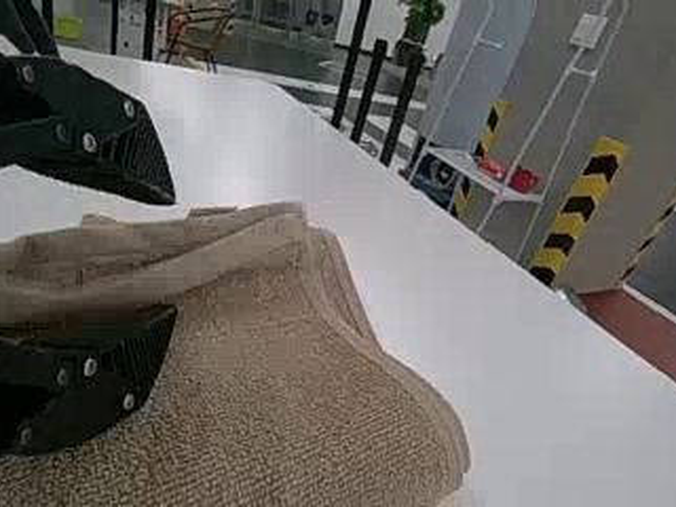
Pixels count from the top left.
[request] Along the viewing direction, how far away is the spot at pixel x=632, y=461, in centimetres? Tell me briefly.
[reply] Measured from the camera, the spot at pixel x=632, y=461 is 26.5 centimetres away.
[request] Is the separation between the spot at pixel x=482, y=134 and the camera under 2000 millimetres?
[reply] no
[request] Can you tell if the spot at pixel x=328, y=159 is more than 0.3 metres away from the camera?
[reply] yes
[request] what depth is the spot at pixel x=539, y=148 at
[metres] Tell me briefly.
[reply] The spot at pixel x=539, y=148 appears at a camera distance of 2.199 metres.
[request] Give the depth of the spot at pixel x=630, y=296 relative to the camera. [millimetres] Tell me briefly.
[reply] The depth of the spot at pixel x=630, y=296 is 2652 millimetres.
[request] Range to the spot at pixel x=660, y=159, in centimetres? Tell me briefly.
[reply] Looking through the camera, the spot at pixel x=660, y=159 is about 211.5 centimetres away.
